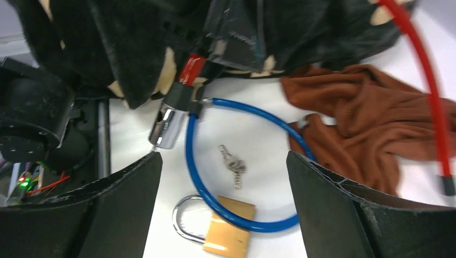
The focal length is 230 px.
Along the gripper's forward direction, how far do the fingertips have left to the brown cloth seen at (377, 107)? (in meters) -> 0.170m along the approach axis.
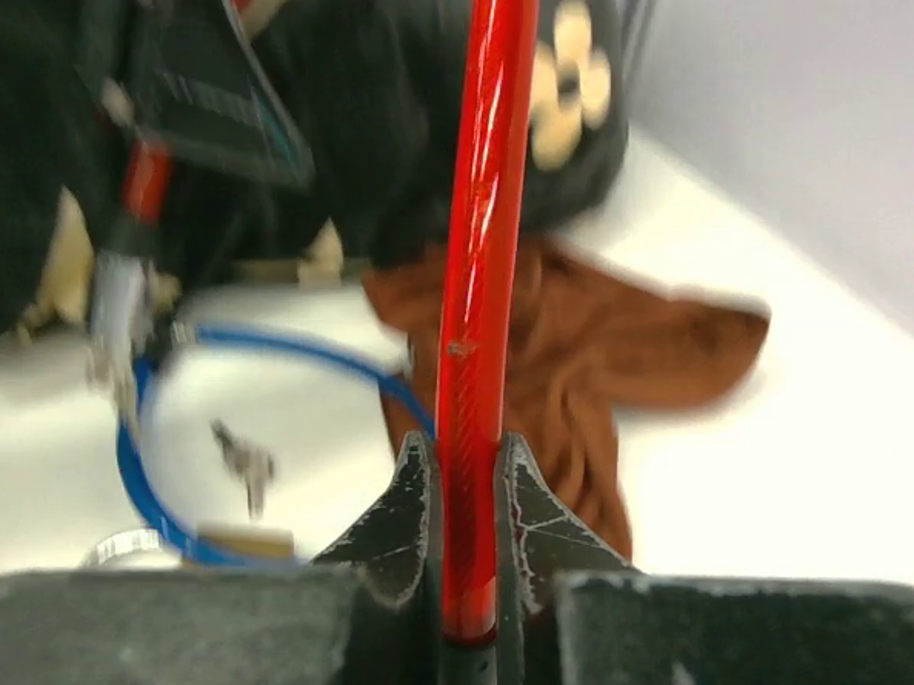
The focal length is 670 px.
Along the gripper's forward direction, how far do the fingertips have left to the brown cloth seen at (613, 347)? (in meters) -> 0.229m along the approach axis.
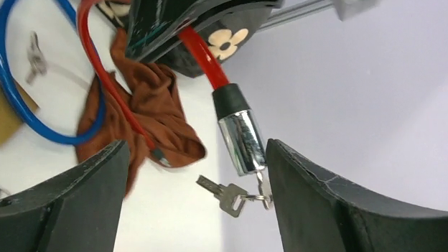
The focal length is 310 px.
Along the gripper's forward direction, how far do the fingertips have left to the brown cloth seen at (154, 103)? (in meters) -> 0.279m along the approach axis.
